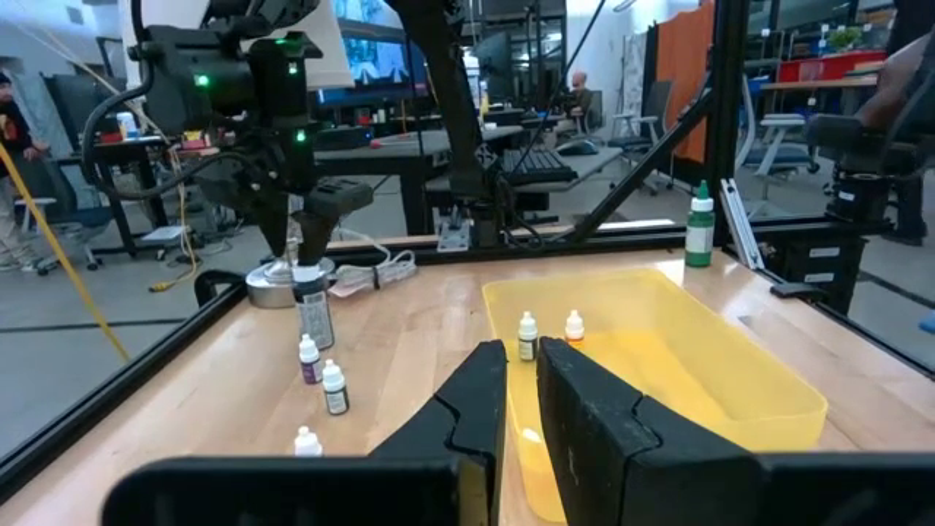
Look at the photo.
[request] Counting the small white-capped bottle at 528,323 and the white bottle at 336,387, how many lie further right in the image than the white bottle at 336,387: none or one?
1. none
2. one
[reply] 2.
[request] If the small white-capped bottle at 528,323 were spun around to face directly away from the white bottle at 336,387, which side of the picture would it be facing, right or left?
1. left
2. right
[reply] 2.
